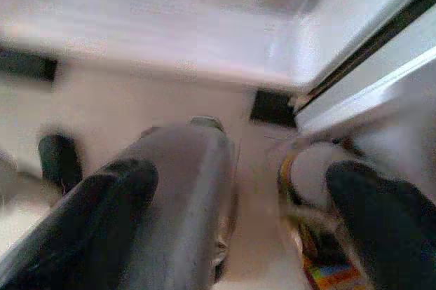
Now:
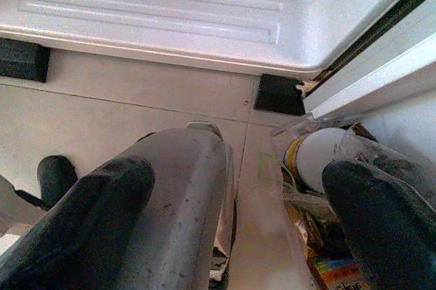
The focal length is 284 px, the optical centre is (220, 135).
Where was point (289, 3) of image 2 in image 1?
[283, 24]
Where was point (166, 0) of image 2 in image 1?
[168, 19]
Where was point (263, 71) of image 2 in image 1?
[258, 88]
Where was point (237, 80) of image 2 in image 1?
[234, 94]
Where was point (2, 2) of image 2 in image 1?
[14, 18]
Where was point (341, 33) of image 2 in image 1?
[329, 56]
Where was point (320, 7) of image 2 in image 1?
[312, 29]
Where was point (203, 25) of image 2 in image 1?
[203, 43]
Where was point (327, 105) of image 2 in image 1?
[319, 121]
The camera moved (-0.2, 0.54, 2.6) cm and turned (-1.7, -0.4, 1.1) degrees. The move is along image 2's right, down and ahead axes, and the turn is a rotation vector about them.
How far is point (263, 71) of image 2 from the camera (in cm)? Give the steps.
In image 1: (258, 88)
Lens distortion: small
Without the rotation = (258, 88) rotated by (1.7, 0.4, -1.1) degrees = (259, 79)
Shift in y = 79 − 71 = 8 px, too small to triangulate
Estimated depth ≈ 50.3 cm
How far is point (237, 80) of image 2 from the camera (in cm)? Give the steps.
In image 1: (234, 94)
Lens distortion: small
Without the rotation = (234, 94) rotated by (1.7, 0.4, -1.1) degrees = (235, 85)
Shift in y = 85 − 80 = 5 px, too small to triangulate
Estimated depth ≈ 54.9 cm
